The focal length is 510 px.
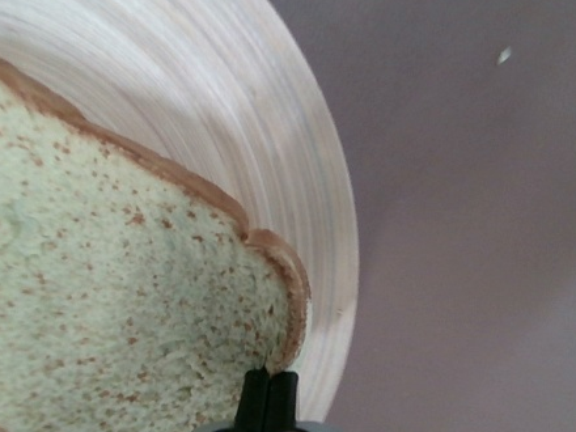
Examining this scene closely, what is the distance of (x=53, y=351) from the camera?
0.178 meters

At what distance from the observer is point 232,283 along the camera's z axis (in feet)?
0.536

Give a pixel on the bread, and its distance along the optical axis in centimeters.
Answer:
(80, 305), 17.4 centimeters

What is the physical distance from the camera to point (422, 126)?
0.225m

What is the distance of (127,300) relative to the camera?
0.566 feet

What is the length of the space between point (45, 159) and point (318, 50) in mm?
113

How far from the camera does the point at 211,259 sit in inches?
6.46

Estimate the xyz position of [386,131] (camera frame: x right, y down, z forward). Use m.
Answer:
(0.044, -0.037, 0.222)

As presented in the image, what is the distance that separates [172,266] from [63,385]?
0.062 m

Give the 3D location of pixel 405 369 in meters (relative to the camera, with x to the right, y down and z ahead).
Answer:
(0.058, 0.076, 0.247)

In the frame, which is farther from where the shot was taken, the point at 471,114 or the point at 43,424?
the point at 471,114

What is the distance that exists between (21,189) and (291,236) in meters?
0.091

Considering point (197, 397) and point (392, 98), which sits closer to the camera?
point (197, 397)

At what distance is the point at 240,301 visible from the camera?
0.164 meters

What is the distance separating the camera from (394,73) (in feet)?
0.715

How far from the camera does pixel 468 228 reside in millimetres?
240

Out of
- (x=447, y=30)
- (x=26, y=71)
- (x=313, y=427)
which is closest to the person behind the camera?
(x=313, y=427)

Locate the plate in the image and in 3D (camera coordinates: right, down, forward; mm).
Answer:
[210, 70], at (-27, -50, 175)

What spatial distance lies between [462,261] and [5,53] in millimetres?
207
